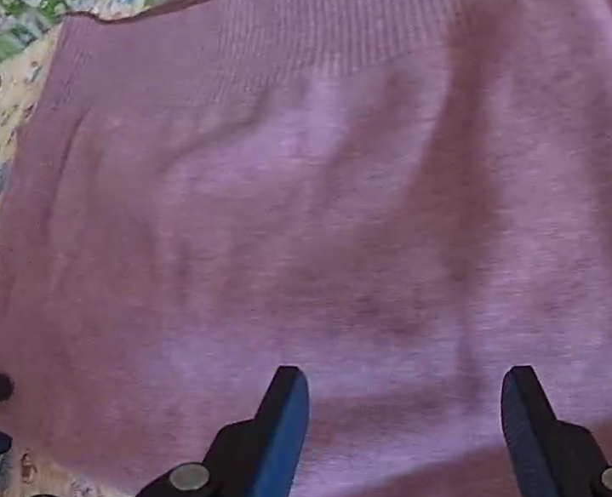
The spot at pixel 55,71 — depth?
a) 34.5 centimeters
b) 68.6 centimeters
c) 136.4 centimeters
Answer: a
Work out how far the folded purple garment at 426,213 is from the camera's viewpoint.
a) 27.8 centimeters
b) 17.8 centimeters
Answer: b
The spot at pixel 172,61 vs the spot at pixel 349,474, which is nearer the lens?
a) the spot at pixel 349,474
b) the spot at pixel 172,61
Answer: a
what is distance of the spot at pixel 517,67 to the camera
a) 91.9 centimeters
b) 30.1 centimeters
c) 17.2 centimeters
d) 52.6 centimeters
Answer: c
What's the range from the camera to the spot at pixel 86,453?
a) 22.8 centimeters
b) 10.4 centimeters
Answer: a
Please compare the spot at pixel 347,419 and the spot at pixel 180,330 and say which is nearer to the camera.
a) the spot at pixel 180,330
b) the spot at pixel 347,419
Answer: b
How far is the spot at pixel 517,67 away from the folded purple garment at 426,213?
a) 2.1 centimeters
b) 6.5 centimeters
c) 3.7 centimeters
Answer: b
